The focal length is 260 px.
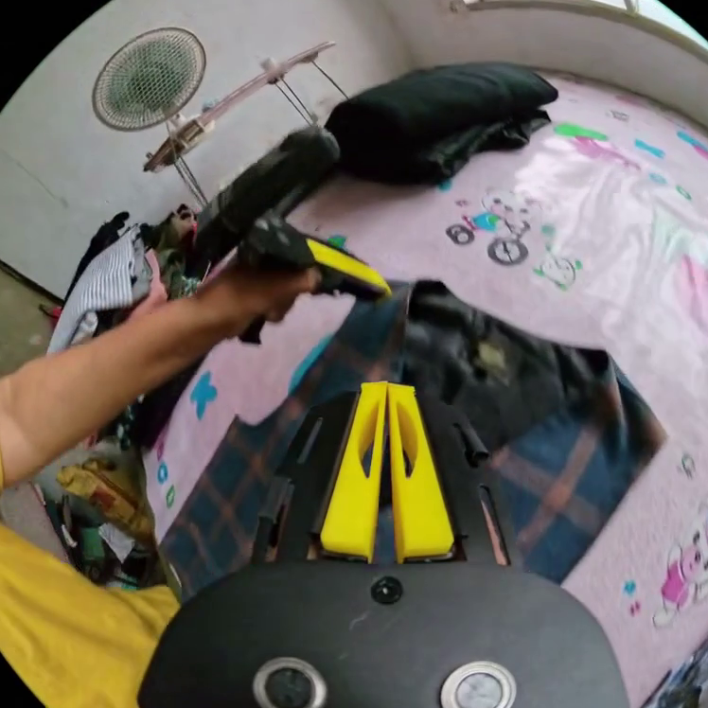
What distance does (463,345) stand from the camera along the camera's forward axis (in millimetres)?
273

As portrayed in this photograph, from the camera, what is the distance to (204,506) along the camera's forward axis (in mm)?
337

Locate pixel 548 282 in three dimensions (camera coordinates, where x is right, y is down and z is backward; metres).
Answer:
(0.230, -0.092, -0.260)

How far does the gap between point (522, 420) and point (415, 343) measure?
14.4 centimetres

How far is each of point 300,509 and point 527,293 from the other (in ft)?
1.053

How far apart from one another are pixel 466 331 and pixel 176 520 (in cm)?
55.7

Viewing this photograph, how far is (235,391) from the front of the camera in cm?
42.4

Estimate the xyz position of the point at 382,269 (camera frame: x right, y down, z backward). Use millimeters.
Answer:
(41, -127, -385)

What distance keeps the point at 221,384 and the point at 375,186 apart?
0.500 metres

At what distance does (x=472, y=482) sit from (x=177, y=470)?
553 mm

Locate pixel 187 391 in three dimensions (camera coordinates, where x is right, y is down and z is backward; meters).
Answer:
(-0.355, 0.071, -0.501)

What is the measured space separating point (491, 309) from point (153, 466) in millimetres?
703

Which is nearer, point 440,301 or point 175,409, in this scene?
point 440,301

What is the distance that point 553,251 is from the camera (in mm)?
272

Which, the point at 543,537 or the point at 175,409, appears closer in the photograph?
the point at 543,537

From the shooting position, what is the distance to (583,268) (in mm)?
244

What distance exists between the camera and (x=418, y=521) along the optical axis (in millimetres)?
57

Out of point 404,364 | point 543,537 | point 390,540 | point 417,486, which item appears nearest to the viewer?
point 417,486

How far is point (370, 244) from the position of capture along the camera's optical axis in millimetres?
424

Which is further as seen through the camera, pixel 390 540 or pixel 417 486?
pixel 390 540

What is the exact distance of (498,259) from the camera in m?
0.305

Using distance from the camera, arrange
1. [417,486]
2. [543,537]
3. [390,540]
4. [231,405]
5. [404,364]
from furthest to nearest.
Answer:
[231,405]
[404,364]
[390,540]
[543,537]
[417,486]

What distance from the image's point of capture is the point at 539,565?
0.142 meters
